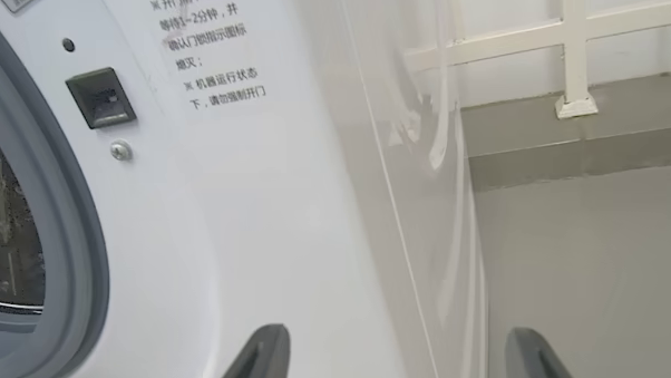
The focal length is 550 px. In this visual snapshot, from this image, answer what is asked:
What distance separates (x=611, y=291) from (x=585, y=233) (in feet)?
0.452

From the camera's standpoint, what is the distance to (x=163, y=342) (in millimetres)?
286

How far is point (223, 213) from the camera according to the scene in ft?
0.713

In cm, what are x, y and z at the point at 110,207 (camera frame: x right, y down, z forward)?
(-9.9, 0.9, 25.3)

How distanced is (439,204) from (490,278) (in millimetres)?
407

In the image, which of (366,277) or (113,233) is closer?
(366,277)

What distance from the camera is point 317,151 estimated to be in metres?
0.197

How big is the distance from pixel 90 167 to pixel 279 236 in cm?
9.1

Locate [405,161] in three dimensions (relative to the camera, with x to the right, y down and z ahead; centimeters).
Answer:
(3.6, -1.4, 27.9)

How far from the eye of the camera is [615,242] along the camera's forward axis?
2.393ft

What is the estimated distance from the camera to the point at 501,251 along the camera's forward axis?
2.588 feet

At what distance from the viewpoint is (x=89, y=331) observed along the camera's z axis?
0.300 metres

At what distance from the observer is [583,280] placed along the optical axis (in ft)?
2.228

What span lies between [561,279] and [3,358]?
0.614m

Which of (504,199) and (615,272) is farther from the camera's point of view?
(504,199)

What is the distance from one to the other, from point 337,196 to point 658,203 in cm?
76.2

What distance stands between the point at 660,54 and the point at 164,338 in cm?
98.1

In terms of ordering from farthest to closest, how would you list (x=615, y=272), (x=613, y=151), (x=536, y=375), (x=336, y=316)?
(x=613, y=151) → (x=615, y=272) → (x=336, y=316) → (x=536, y=375)

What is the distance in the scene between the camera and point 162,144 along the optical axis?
22.8 centimetres

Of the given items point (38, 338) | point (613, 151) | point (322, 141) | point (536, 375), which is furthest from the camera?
point (613, 151)

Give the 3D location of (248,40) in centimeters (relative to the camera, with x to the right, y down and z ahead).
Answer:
(-2.7, -4.7, 18.4)

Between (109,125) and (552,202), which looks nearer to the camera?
(109,125)

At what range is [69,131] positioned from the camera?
0.237 metres
